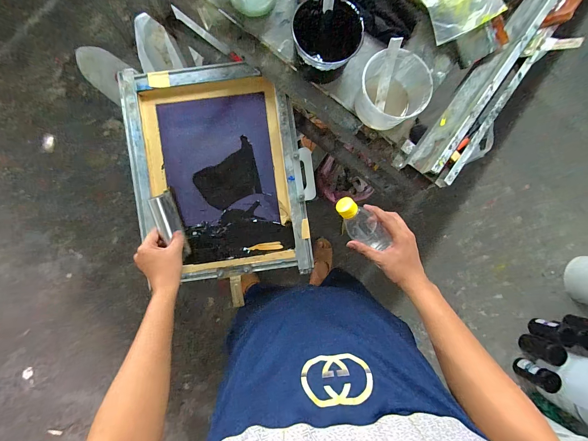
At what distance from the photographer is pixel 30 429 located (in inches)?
50.34

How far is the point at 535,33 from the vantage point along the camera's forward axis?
0.600 meters

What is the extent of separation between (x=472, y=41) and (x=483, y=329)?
1413mm

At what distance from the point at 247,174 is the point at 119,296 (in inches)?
47.56

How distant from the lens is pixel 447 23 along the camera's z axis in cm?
55.6

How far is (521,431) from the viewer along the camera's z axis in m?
0.302

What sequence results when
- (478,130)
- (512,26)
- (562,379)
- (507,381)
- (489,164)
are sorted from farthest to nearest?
(489,164) → (562,379) → (512,26) → (478,130) → (507,381)

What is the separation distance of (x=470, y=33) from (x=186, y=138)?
0.683 metres

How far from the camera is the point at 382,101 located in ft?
1.756

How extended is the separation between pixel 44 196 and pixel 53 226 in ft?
0.542

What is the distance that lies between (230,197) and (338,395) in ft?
1.704

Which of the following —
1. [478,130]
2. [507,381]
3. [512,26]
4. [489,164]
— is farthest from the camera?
[489,164]

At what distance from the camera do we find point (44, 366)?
49.96 inches

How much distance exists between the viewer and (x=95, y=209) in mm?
1344

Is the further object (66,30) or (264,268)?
(66,30)

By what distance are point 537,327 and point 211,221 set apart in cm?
178.8

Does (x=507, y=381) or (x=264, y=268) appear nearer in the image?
(x=507, y=381)

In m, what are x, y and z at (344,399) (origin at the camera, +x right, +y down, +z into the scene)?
(0.046, 0.162, 0.242)

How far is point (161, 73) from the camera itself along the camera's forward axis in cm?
62.7

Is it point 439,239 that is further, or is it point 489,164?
point 489,164

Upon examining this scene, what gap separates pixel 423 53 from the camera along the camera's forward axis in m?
0.586

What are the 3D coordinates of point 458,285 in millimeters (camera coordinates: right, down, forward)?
(887, 353, 1438)

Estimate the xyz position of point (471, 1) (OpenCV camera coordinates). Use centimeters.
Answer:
(36.9, -45.5, 55.4)
